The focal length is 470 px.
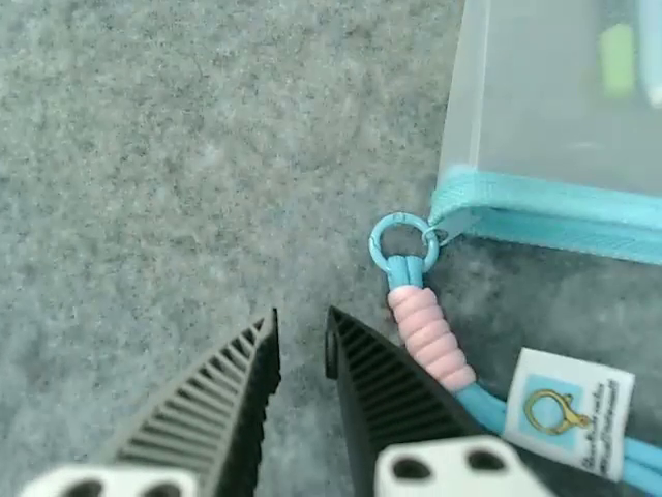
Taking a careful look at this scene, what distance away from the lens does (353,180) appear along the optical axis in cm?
16.8

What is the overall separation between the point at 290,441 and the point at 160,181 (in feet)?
0.334

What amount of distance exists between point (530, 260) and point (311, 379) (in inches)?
3.24

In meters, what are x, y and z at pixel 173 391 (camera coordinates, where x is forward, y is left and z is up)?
(0.096, 0.032, -0.029)

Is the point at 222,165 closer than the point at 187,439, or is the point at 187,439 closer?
the point at 187,439

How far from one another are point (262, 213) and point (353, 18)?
89 mm

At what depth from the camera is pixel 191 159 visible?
0.174m

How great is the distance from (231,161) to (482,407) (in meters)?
0.119

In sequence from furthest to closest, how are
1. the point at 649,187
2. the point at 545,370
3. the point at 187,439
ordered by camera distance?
the point at 649,187
the point at 545,370
the point at 187,439

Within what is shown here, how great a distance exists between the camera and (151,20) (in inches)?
7.62

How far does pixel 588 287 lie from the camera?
0.500 feet

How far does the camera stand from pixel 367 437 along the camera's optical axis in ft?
0.281

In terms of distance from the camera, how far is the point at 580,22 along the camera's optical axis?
182 millimetres

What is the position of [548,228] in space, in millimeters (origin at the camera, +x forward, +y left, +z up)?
(147, -69, 6)

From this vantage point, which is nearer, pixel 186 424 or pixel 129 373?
pixel 186 424

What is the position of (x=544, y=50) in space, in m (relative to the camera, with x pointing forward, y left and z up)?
(0.179, -0.082, 0.076)

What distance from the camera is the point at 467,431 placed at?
84 millimetres

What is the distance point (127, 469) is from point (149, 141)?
0.435ft

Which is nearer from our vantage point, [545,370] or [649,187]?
[545,370]

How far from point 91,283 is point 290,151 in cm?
8.4

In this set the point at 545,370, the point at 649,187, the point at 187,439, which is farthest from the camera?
the point at 649,187

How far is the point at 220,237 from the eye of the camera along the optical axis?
16.5 centimetres

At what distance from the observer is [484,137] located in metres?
0.171
